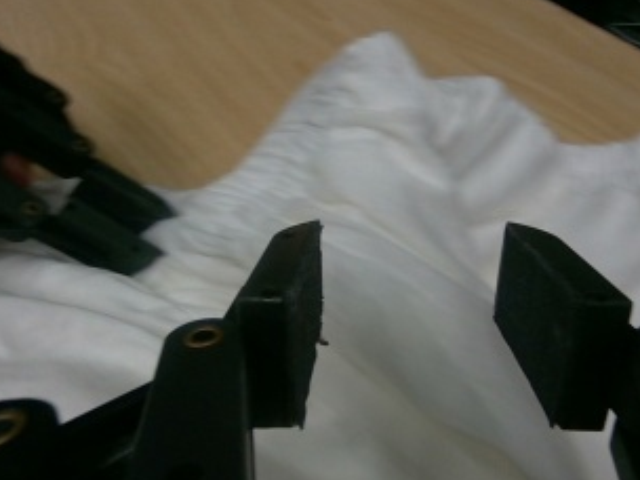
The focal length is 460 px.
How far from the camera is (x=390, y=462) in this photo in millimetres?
161

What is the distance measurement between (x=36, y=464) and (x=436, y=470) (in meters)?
0.141

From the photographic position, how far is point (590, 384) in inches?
2.83

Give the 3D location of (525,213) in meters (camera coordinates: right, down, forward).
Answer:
(0.110, -0.014, 0.234)

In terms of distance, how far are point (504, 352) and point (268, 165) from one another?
0.151 metres

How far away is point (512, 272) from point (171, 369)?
2.73 inches

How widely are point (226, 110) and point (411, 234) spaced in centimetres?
13.8

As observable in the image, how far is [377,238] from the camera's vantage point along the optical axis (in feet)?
0.723

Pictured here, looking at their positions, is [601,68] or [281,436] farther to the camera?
[601,68]

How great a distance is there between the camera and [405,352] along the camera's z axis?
0.186 metres

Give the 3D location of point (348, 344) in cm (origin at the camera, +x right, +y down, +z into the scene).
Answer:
(1.2, 4.3, 18.7)

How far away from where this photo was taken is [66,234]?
186mm

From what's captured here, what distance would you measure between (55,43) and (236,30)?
117mm

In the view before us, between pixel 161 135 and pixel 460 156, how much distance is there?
6.69 inches

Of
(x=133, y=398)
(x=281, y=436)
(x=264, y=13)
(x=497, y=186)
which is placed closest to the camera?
(x=133, y=398)

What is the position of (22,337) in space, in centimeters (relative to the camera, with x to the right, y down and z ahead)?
(-10.9, 3.6, 18.0)

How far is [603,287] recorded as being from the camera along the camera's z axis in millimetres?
71

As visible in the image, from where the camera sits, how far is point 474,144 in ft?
0.878

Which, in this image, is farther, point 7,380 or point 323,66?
point 323,66

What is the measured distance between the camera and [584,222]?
9.15 inches

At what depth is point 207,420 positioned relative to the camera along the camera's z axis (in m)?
0.054

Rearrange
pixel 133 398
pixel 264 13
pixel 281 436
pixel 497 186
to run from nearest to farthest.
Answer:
pixel 133 398 → pixel 281 436 → pixel 497 186 → pixel 264 13

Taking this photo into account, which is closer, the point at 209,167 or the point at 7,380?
the point at 7,380
